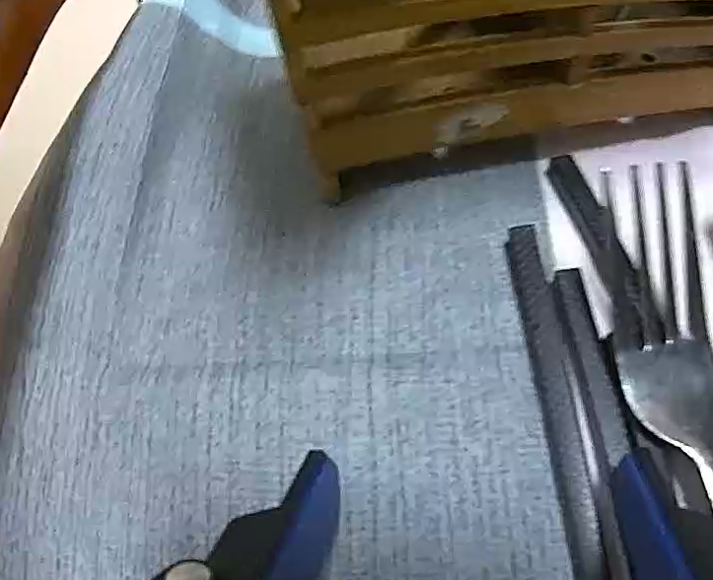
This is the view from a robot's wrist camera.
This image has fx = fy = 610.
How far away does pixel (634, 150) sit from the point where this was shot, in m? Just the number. 0.144
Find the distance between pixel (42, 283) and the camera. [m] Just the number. 0.143
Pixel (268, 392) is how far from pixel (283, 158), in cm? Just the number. 6.6
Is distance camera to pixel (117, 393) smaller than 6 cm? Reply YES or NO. NO.
